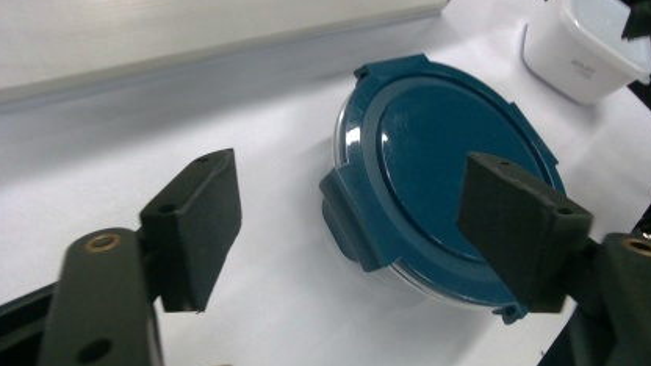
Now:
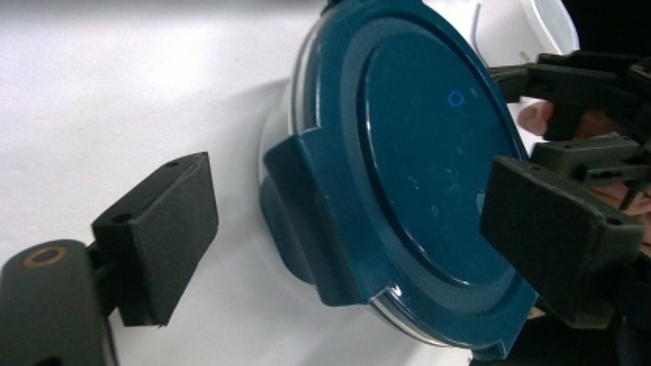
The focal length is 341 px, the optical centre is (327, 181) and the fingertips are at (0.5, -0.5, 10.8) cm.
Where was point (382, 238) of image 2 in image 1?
[399, 228]
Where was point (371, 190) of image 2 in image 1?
[391, 196]
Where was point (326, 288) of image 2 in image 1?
[365, 262]
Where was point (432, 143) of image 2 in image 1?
[443, 158]
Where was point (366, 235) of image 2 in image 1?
[386, 226]
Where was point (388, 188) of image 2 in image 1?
[401, 196]
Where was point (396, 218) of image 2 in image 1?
[410, 215]
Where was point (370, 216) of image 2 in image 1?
[389, 212]
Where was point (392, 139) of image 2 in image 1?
[406, 162]
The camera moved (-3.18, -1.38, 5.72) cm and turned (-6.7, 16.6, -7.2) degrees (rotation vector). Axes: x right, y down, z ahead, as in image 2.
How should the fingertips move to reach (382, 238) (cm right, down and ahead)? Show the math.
In image 1: (399, 228)
Lens distortion: small
Corrected for the turn = (399, 228) rotated by (6.7, -16.6, 7.2) degrees = (295, 189)
Shift in x = 295 − 382 = -87 px
Pixels from centre = 295 − 327 = -32 px
Depth = (focal length × move right − pixels from centre × move ahead) ÷ shift = (341 × (-3.18) − (-32) × 5.72) ÷ (-87) = (-1084.38 − (-183.04)) ÷ (-87) = -901.34 ÷ (-87) = 10.4 cm
Right of the camera = (x − centre x) × depth ÷ focal length = (382 − 327) × 10.4 ÷ 341 = 1.7 cm
Down from the camera = (y − centre y) × depth ÷ focal length = (238 − 181) × 10.4 ÷ 341 = 1.7 cm
From the fingertips = (right, down, depth) − fingertips = (1.7, 1.7, 10.4) − (0.5, -0.5, 10.8) = (1.2, 2.2, -0.4) cm
Is that point where the fingertips would close? no
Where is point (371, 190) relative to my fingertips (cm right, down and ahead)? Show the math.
In image 1: (391, 196)
Lens distortion: small
Corrected for the turn = (391, 196) rotated by (6.7, -16.6, 7.2) degrees = (292, 158)
Shift in x = 292 − 371 = -79 px
Pixels from centre = 292 − 327 = -35 px
Depth = (focal length × move right − pixels from centre × move ahead) ÷ shift = (341 × (-3.18) − (-35) × 5.72) ÷ (-79) = (-1084.38 − (-200.2)) ÷ (-79) = -884.18 ÷ (-79) = 11.2 cm
Right of the camera = (x − centre x) × depth ÷ focal length = (371 − 327) × 11.2 ÷ 341 = 1.4 cm
Down from the camera = (y − centre y) × depth ÷ focal length = (190 − 181) × 11.2 ÷ 341 = 0.3 cm
From the fingertips = (right, down, depth) − fingertips = (1.4, 0.3, 11.2) − (0.5, -0.5, 10.8) = (0.9, 0.8, 0.4) cm
Is that point where the fingertips would close? yes
